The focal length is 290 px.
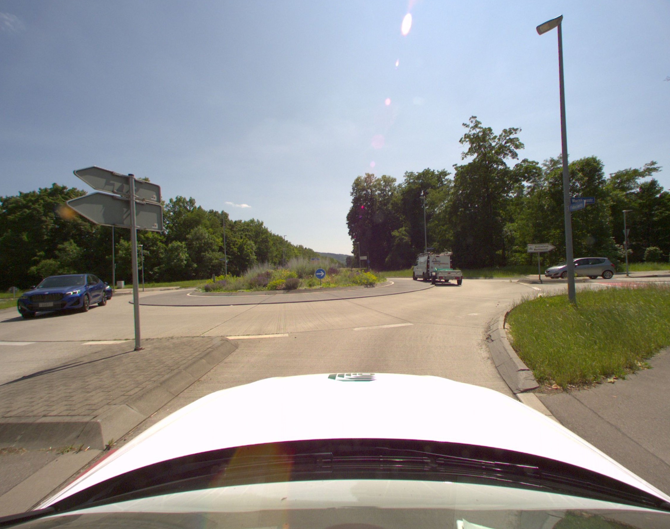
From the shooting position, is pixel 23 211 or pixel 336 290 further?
pixel 23 211

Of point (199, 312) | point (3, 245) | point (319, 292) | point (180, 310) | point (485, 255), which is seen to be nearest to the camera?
point (199, 312)

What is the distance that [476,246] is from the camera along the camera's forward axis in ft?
119

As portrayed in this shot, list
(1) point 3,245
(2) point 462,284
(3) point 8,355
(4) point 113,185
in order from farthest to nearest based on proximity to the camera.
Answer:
(1) point 3,245 → (2) point 462,284 → (3) point 8,355 → (4) point 113,185

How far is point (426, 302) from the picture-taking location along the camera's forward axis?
10.4 metres

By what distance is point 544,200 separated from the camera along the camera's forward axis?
37331mm

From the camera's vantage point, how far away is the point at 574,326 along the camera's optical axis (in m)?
4.69

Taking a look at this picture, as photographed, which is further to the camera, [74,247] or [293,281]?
[74,247]

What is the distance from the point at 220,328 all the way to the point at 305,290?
7608 millimetres

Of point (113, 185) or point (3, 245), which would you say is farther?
point (3, 245)

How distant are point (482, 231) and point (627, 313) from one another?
110 feet

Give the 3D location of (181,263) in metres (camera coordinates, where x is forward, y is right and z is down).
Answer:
(47.47, -24.78, -0.20)

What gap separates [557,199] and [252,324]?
3673cm

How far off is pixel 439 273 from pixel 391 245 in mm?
39656

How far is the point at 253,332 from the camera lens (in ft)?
22.3

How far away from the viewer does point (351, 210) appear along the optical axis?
65311mm

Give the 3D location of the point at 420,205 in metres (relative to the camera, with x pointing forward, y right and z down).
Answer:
(60.60, 18.42, -12.46)

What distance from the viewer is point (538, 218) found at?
3470cm

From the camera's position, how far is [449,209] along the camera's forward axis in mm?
38694

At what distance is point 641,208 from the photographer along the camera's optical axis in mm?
39855

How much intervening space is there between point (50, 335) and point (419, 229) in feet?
194

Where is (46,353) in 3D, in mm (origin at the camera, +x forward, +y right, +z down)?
(6058, -5812, 1771)

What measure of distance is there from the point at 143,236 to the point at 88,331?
47.1 metres
